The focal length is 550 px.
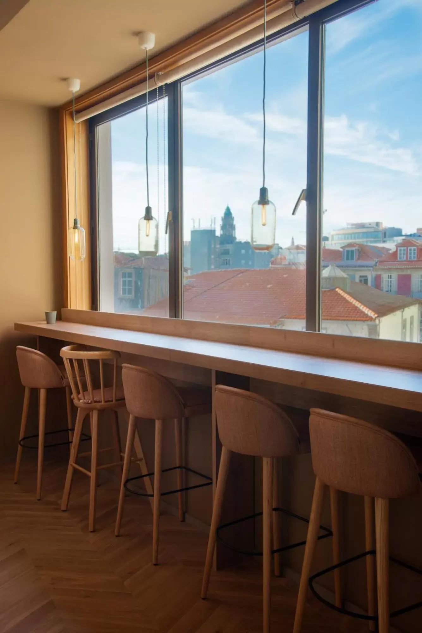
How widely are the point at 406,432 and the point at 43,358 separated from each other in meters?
2.33

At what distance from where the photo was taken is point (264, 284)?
302cm

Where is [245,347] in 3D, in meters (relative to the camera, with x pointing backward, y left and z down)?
(-2.68, -0.17, 0.15)

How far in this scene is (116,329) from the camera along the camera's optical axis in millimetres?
3793

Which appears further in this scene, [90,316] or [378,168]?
[90,316]

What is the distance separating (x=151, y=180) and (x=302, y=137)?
1.37 metres

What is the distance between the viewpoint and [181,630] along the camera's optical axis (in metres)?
2.14

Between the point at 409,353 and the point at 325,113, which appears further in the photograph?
the point at 325,113

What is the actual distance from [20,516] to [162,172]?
2.36 meters

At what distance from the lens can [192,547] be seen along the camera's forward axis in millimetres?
2820

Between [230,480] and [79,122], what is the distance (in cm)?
321

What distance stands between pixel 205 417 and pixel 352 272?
3.73 feet

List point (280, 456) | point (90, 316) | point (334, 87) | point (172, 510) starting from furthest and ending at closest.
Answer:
1. point (90, 316)
2. point (172, 510)
3. point (334, 87)
4. point (280, 456)

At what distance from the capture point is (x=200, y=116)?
3.44m

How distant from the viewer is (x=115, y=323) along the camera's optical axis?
153 inches

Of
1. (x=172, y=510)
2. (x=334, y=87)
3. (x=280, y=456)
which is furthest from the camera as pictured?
(x=172, y=510)

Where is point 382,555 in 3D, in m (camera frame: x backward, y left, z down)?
(-1.67, -0.53, 0.73)

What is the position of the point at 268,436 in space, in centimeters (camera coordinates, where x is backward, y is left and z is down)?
(-201, -21, 44)

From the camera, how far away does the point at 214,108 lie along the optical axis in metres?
3.33

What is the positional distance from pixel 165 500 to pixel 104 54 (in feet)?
9.12

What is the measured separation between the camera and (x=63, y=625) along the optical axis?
7.16 ft

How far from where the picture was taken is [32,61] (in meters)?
3.48

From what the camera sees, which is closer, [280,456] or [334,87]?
[280,456]
